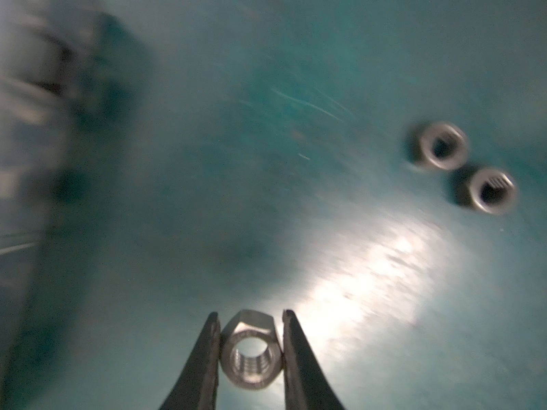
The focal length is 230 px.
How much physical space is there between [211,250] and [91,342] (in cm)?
10.2

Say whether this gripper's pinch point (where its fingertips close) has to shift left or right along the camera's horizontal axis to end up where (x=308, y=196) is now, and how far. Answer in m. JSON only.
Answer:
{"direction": "right", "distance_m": 0.031}

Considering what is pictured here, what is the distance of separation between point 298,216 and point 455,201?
0.275ft

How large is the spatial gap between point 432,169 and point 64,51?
209 millimetres

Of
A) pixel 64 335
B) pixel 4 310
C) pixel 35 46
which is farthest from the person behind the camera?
pixel 64 335

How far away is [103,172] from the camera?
0.135 m

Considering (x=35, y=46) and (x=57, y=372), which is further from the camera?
(x=57, y=372)

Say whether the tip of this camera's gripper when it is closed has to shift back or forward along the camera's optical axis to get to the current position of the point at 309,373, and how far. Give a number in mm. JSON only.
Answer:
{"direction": "back", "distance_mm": 35}

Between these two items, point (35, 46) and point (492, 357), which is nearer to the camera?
point (35, 46)

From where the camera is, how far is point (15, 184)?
10.5 cm

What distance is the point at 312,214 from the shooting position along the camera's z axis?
0.137m

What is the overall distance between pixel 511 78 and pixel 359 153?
83mm

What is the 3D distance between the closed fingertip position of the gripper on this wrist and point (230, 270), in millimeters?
49

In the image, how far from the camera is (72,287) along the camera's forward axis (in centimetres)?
14.0

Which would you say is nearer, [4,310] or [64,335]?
[4,310]

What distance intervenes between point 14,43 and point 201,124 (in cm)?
8.9

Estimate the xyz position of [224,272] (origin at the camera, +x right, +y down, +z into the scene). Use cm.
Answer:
(-3.1, 3.8, 13.9)

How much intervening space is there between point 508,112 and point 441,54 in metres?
0.044

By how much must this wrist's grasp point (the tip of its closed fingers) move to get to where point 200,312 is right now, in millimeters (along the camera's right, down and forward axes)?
(-35, 14, 46)

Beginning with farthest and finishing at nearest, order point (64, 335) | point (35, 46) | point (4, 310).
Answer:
point (64, 335) → point (4, 310) → point (35, 46)

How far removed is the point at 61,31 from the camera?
0.107 metres

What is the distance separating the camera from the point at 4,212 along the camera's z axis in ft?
0.341

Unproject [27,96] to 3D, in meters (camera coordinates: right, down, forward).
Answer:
(-0.122, -0.050, 0.099)

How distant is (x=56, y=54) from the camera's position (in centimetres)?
10.7

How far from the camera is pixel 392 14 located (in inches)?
5.15

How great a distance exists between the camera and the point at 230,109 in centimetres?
13.4

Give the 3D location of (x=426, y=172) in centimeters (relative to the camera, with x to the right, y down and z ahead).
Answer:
(8.3, -1.7, 13.6)
